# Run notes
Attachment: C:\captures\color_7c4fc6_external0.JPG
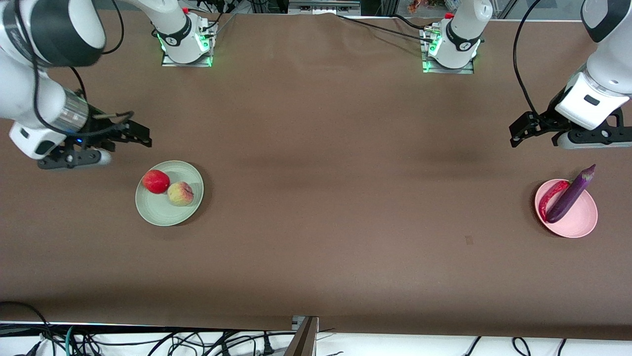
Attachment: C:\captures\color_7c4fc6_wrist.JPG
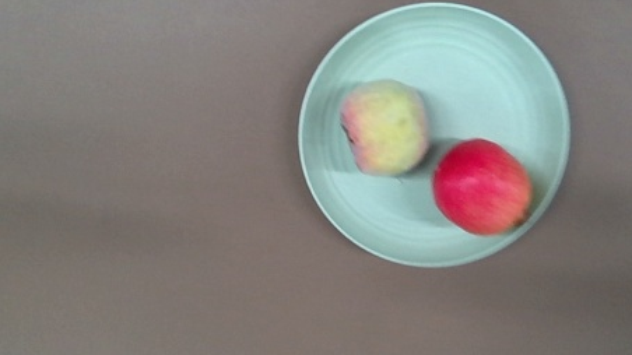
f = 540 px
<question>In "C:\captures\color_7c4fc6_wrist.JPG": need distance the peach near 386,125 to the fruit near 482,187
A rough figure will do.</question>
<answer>About 3 inches.</answer>
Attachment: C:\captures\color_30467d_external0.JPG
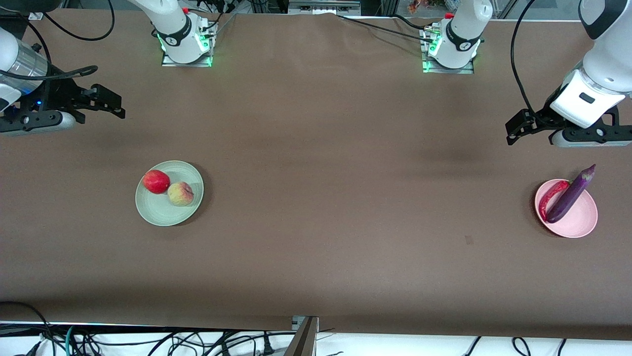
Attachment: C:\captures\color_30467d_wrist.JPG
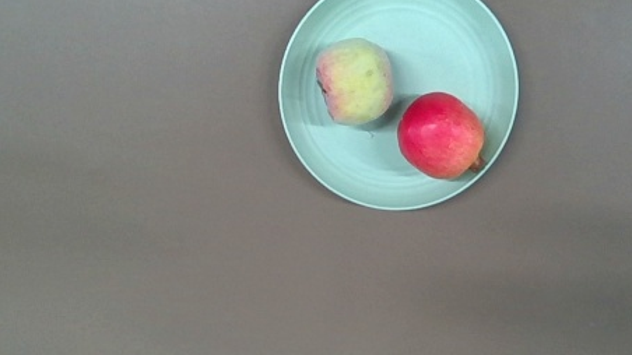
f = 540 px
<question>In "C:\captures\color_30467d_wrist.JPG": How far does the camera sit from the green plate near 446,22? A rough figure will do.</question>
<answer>The camera is 20 inches from the green plate near 446,22.</answer>
